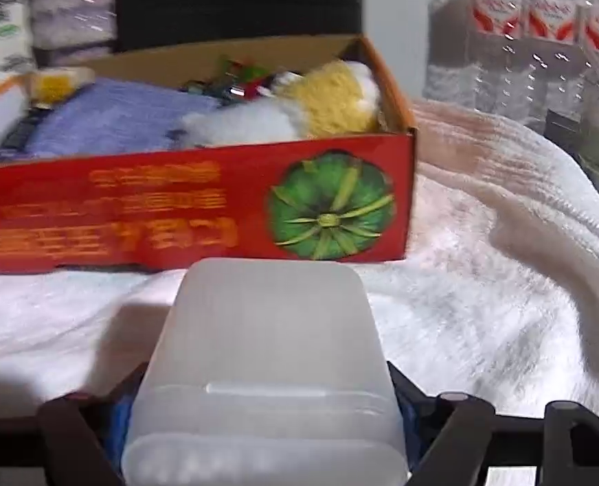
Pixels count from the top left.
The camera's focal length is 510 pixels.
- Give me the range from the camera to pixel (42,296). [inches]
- I'd say 9.8 in.
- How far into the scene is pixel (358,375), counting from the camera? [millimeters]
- Its depth is about 109 mm.
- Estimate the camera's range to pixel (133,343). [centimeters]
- I'd say 20.3 cm.
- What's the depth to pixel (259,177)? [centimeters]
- Close to 22.4 cm.
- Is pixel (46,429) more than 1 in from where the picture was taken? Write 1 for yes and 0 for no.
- 1
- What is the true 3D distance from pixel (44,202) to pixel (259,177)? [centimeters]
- ~10.9 cm
